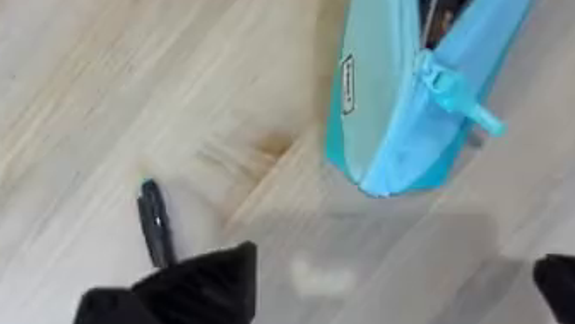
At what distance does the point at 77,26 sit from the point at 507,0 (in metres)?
0.27

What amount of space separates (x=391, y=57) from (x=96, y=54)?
211 millimetres

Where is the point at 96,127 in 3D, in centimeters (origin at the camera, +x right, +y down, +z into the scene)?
(-12.8, -2.3, 41.8)

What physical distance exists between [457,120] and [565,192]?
0.09m

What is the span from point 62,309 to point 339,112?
0.22 meters

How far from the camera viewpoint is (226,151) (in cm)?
40.8

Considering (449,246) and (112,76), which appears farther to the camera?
(112,76)

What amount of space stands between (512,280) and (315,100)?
16.5 centimetres

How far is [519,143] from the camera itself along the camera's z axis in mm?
396

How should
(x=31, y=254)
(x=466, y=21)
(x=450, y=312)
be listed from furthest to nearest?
1. (x=31, y=254)
2. (x=450, y=312)
3. (x=466, y=21)

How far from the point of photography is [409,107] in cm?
31.6

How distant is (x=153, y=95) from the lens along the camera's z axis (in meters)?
0.42

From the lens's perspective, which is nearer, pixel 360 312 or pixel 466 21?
pixel 466 21

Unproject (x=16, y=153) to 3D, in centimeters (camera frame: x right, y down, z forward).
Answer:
(-18.4, -0.6, 41.9)

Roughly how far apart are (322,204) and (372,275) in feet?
0.18

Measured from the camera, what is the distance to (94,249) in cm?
40.3

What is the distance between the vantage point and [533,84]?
402 mm

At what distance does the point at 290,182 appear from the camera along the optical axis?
0.40 m

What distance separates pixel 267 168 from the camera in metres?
0.40

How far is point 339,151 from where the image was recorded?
0.38 m

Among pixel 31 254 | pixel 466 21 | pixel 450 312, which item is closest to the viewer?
pixel 466 21

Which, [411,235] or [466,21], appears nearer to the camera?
[466,21]

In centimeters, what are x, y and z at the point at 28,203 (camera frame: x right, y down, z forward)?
(-17.5, 2.8, 41.2)
